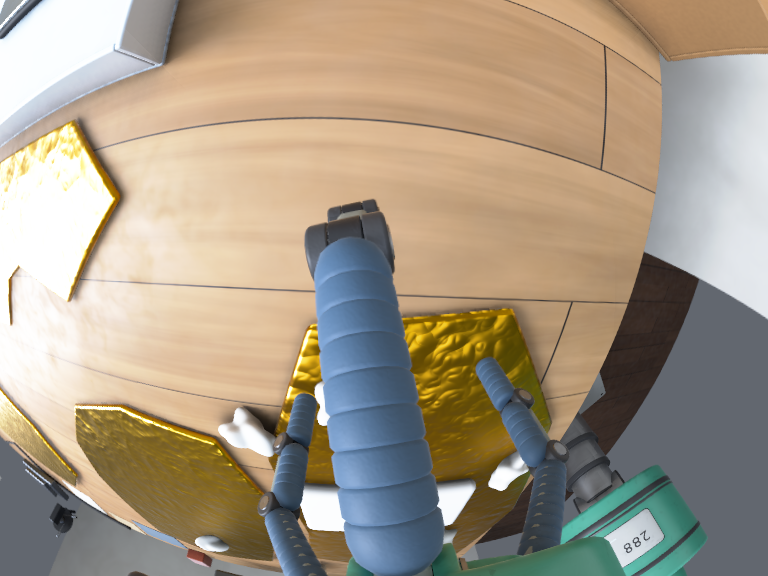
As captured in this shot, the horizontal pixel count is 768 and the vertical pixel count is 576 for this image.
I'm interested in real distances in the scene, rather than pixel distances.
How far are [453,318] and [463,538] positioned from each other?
533mm

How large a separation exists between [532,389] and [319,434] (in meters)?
0.213

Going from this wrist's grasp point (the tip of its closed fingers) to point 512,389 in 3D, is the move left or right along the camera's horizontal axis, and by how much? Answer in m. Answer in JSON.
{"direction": "right", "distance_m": 0.073}

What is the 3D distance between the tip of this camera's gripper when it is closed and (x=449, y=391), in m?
0.107

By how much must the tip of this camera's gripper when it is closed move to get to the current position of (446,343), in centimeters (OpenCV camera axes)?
(4.7, 1.1, 4.9)

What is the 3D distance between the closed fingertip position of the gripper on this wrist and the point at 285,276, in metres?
0.087

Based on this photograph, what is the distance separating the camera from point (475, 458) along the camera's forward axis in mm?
292

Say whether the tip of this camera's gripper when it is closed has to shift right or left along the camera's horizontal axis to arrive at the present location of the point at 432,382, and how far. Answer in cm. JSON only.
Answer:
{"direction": "right", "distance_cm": 4.0}

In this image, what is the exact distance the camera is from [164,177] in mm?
164

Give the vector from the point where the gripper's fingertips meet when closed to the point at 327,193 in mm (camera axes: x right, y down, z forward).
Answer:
(-38, -93, 9)

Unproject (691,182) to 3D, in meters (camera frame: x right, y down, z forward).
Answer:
(0.907, -0.311, 0.481)

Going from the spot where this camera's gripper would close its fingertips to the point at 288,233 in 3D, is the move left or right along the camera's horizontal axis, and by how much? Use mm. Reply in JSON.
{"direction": "left", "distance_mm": 66}

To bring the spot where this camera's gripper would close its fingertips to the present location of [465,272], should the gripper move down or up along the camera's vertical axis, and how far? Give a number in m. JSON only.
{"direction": "up", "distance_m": 0.043}

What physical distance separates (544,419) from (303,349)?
0.272 meters

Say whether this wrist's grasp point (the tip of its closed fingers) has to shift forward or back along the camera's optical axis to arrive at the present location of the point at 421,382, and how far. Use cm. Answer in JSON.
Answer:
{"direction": "forward", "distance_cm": 6.3}

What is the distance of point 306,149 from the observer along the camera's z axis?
17.0cm

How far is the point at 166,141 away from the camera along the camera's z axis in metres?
0.154

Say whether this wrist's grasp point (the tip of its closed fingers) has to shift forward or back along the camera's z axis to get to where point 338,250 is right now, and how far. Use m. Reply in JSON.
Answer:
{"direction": "back", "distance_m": 0.119}

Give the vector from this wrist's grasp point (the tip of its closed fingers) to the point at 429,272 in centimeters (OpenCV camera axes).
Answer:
(3.2, -4.3, 3.6)

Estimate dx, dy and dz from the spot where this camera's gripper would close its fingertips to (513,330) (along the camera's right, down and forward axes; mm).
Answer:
(105, 3, 50)
